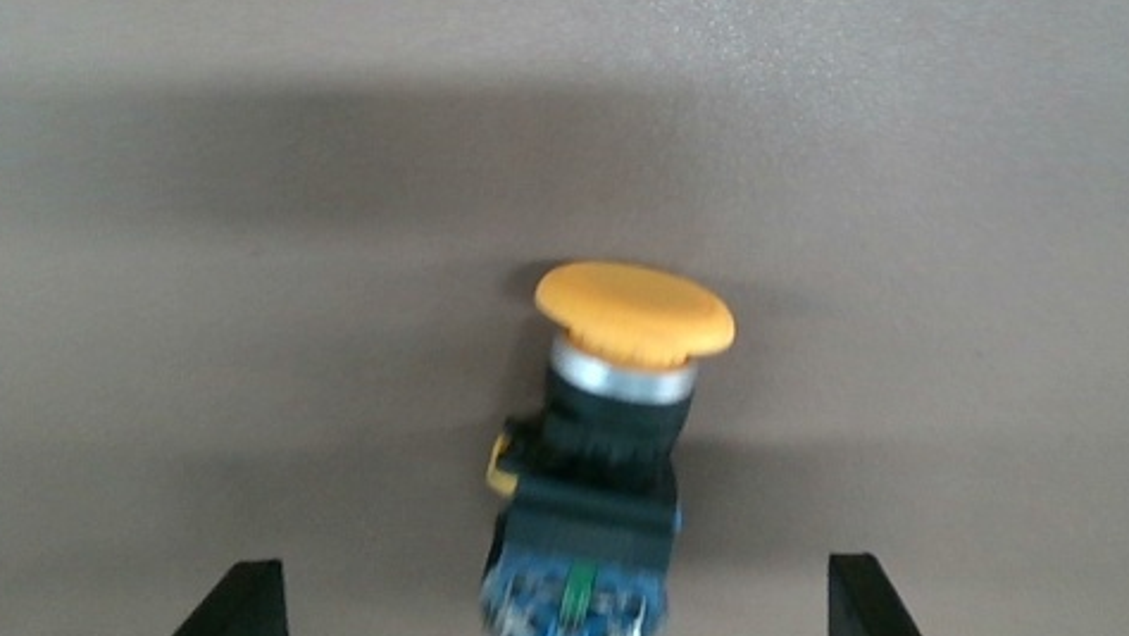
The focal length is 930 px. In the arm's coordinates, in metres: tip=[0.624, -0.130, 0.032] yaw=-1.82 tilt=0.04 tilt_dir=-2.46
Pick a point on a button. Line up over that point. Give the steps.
Button: pixel (601, 463)
Where the gripper would land: (558, 544)
Gap right in the picture ≈ 0.008 m
Gap up in the picture ≈ 0.014 m
Picture right, in the arm's axes = (cos(yaw), sin(yaw)) = (cos(-1.82), sin(-1.82)) = (-0.247, -0.969)
Picture up, in the arm's axes = (-sin(yaw), cos(yaw)) = (0.969, -0.247)
Move = gap right × picture right + gap up × picture up = 0.008 × (-0.247, -0.969) + 0.014 × (0.969, -0.247) = (0.012, -0.011) m
Target = tip + move = (0.624, -0.130) + (0.012, -0.011) = (0.636, -0.141) m
Distance to move = √(0.012² + (-0.011)²) = 0.016 m
Lined up already (within 0.02 m)? 0.016 < 0.02, so yes
